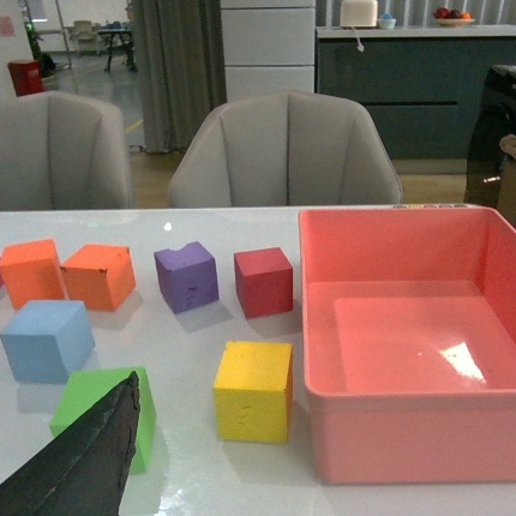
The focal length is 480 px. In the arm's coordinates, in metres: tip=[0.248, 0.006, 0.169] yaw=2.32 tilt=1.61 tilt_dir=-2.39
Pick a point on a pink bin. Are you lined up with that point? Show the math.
Pink bin: at (471, 444)
Going straight down, the gripper lands: below the image
Error right in the image ≈ 0.123 m
Error up in the image ≈ 0.171 m
Image right, in the arm's axes = (cos(yaw), sin(yaw)) = (cos(2.32), sin(2.32)) = (-0.681, 0.732)
Image up, in the arm's axes = (-sin(yaw), cos(yaw)) = (-0.732, -0.681)
Move = error right × image right + error up × image up = 0.123 × (-0.681, 0.732) + 0.171 × (-0.732, -0.681) = (-0.209, -0.026) m
New position = tip + move = (0.248, 0.006) + (-0.209, -0.026) = (0.039, -0.020) m
Length of the move = √((-0.209)² + (-0.026)²) = 0.211 m
Lined up (within 0.02 m)? 0.211 ≥ 0.02, so no
